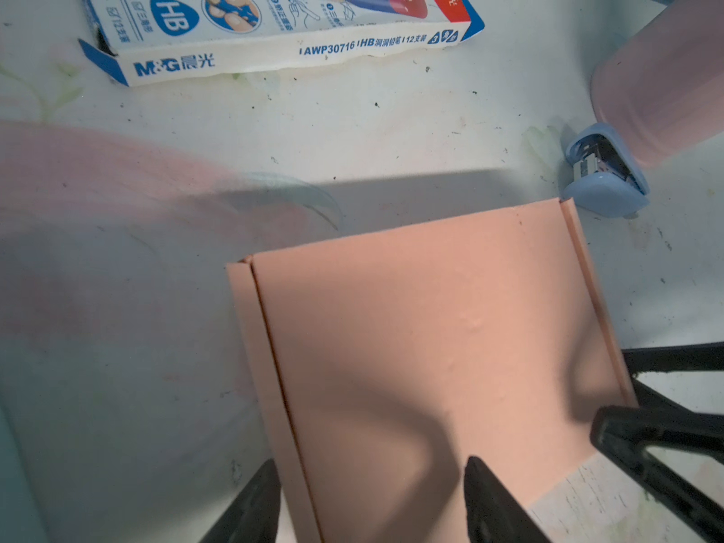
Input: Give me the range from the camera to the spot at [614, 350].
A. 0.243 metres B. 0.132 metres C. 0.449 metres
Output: B
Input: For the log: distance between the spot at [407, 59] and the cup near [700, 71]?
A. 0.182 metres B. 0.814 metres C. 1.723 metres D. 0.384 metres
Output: A
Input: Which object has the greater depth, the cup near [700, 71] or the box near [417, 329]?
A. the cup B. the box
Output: A
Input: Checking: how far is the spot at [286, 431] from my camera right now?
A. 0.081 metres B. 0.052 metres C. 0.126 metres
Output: A
